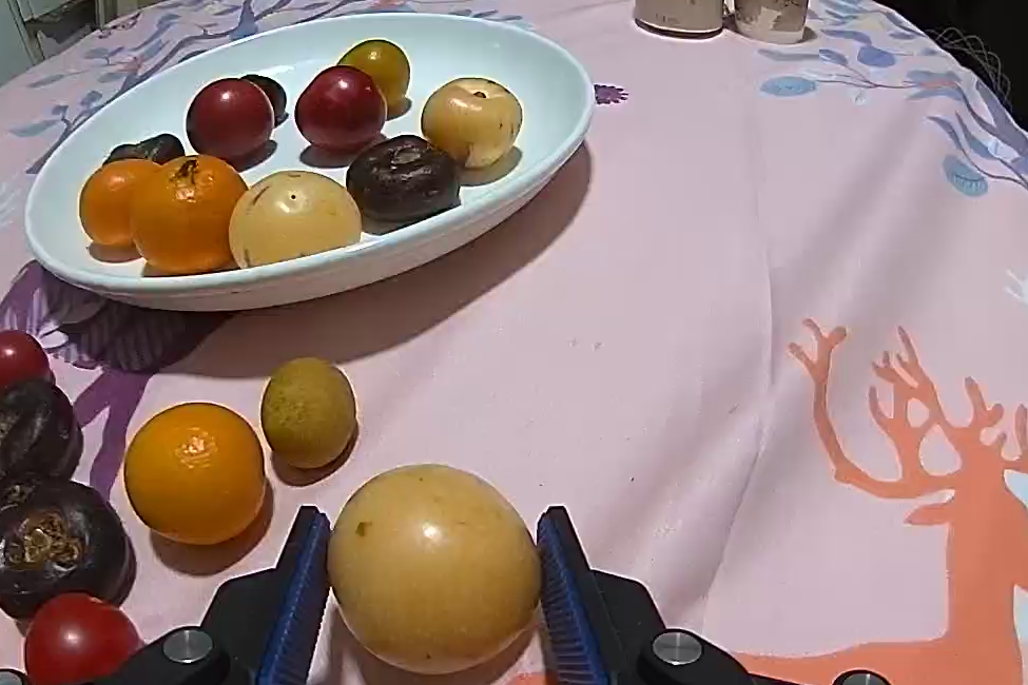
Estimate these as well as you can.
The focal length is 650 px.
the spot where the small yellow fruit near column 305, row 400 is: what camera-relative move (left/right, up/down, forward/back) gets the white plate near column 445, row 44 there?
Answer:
left: 38 mm / down: 185 mm / back: 169 mm
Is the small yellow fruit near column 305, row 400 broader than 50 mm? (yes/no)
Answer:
no
